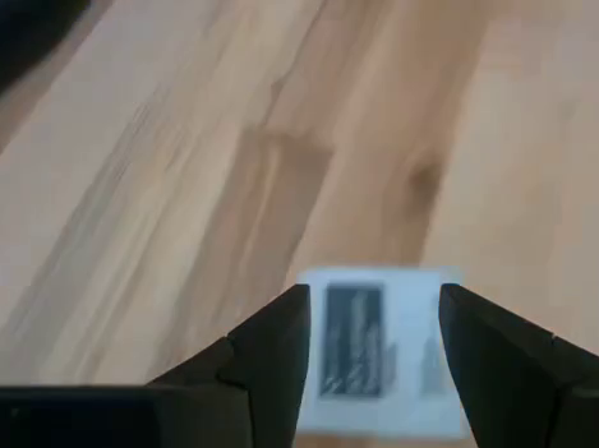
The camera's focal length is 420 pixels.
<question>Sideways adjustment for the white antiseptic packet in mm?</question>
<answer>right by 3 millimetres</answer>
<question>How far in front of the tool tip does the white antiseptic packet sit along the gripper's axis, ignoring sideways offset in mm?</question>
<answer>approx. 13 millimetres</answer>
